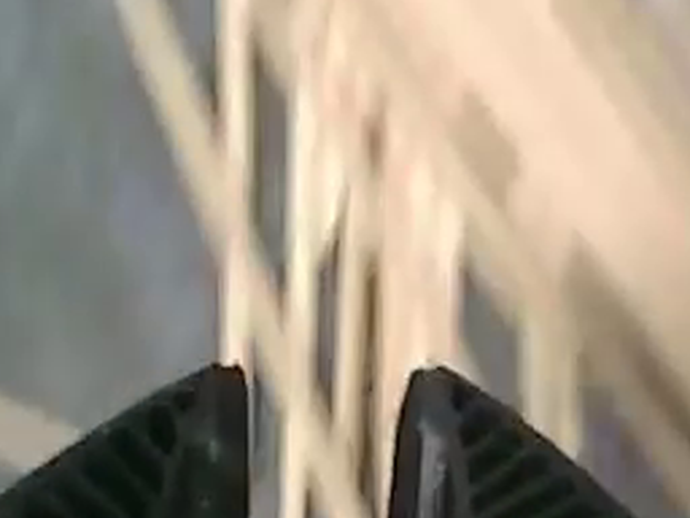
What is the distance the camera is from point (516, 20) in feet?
0.806

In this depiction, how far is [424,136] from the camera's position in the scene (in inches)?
9.70

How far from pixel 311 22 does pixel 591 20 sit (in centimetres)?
5.9

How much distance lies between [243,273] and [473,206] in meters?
0.049

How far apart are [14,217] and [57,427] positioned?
43 mm

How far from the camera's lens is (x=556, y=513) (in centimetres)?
10.6

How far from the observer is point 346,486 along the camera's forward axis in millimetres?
254

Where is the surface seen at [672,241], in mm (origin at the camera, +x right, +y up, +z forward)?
(69, 4, 255)

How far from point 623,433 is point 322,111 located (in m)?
0.095

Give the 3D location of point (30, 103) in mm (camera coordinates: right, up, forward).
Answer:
(-62, 31, 240)

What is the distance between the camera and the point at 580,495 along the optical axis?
0.109 meters

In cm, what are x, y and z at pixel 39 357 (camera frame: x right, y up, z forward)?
(-6.1, -2.0, 24.3)

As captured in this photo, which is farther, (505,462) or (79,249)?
(79,249)

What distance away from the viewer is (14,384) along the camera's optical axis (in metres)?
0.242

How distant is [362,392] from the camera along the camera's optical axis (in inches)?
9.95

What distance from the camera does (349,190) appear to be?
0.245m

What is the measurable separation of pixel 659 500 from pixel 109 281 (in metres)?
0.126

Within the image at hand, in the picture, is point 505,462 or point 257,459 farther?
point 257,459

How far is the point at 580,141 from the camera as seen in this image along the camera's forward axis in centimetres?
25.0

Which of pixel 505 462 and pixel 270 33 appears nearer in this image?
pixel 505 462

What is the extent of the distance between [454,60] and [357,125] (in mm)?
24
